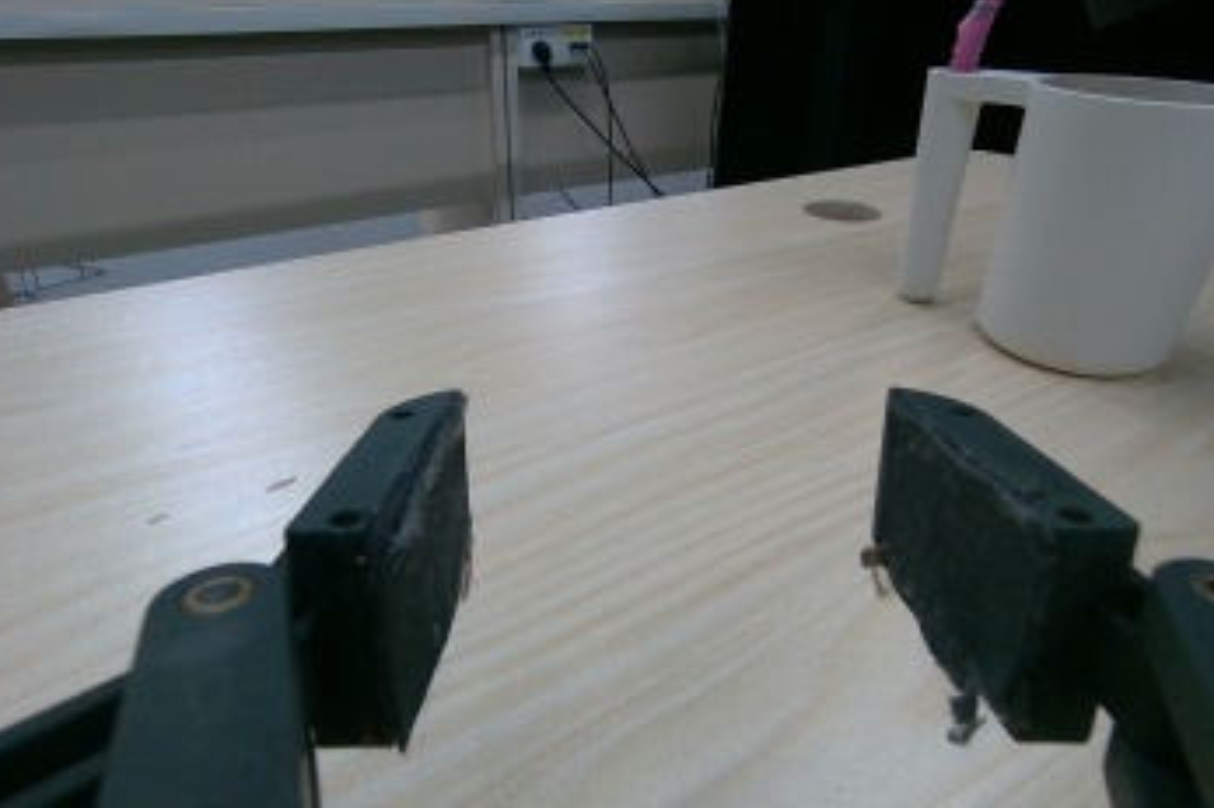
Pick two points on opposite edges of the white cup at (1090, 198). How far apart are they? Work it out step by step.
True span ≈ 11.7 cm
Endpoints: (1067, 368), (1108, 77)
Span in pixels = sqrt((1108 - 1067)^2 + (368 - 77)^2) = 294 px
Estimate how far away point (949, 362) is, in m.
0.296
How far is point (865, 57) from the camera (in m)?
1.276
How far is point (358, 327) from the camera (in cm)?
31.7
